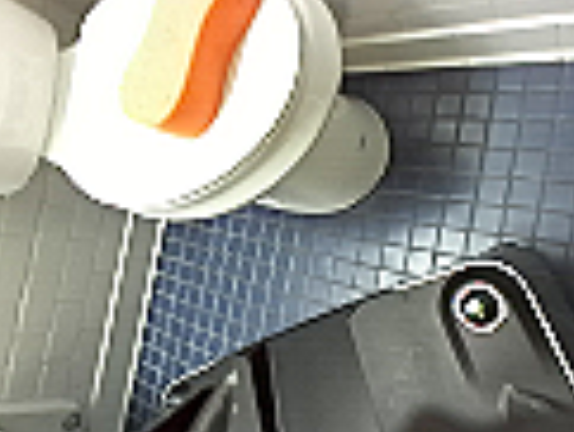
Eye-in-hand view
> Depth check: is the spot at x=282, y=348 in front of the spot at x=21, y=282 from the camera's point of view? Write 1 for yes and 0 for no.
1
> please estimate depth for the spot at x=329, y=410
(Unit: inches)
23.8 in
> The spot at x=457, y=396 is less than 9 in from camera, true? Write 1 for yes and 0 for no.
0
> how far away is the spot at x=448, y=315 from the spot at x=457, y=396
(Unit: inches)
3.7 in
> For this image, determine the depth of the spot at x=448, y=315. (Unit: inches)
19.9 in
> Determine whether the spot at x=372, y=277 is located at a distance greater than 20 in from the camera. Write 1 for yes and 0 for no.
1
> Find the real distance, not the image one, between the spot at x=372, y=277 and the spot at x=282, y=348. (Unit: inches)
9.9 in
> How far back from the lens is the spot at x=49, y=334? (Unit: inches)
40.8 in
